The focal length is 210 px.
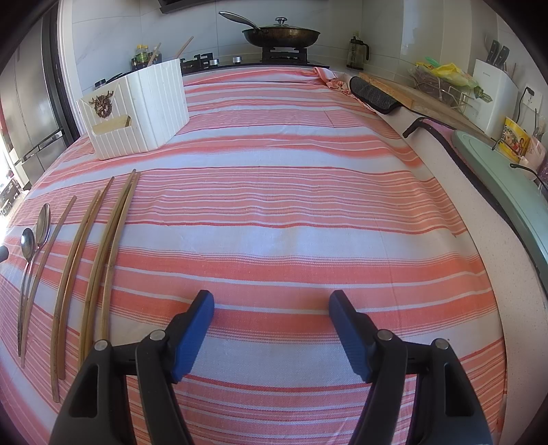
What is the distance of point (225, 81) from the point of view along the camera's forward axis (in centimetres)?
49.6

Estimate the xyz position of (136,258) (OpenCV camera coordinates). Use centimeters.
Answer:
(-10.2, 1.7, 13.7)

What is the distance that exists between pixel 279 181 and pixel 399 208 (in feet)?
0.375

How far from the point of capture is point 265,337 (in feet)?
0.345

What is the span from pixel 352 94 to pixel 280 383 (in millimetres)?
596

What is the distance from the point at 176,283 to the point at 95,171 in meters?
0.272

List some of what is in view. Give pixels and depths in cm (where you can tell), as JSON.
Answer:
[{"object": "bench", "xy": [291, 212], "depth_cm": 16.2}, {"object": "lidded pan", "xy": [281, 34]}, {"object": "white ribbed holder", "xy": [137, 110], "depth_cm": 19.6}]

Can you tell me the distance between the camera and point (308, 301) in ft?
0.388

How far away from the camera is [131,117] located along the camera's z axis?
0.202m

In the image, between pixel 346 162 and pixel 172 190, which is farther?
pixel 346 162

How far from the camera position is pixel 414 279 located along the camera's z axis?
0.121 metres

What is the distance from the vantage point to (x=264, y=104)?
0.344m

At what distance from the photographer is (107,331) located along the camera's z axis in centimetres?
9.8

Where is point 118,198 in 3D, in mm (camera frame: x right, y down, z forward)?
(-167, -42, 184)

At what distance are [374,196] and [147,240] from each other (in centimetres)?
19.9

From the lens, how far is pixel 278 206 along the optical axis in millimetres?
167

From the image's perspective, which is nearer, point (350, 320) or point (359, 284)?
point (350, 320)

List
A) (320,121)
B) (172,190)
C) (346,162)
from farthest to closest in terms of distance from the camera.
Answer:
(320,121) → (346,162) → (172,190)
